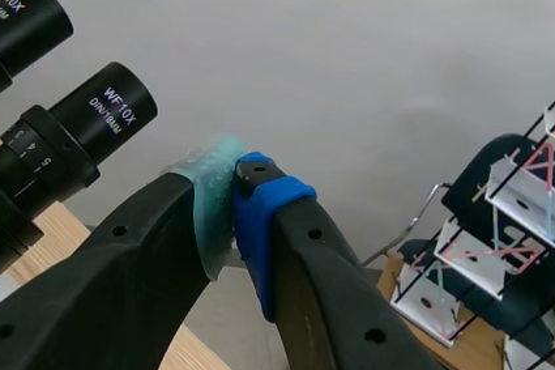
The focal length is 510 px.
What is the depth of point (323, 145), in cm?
137.1
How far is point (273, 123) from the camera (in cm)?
131.3
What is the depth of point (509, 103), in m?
1.323
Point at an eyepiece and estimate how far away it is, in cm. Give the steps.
Position in the image: (86, 122)
Edges: (42, 107), (98, 163)
Span in the image = sqrt((98 - 42)**2 + (163 - 107)**2) = 79 px
True span ~ 2.8 cm
Distance = focal length * true span / span in the image = 510 * 2.8 / 79 = 18.1 cm
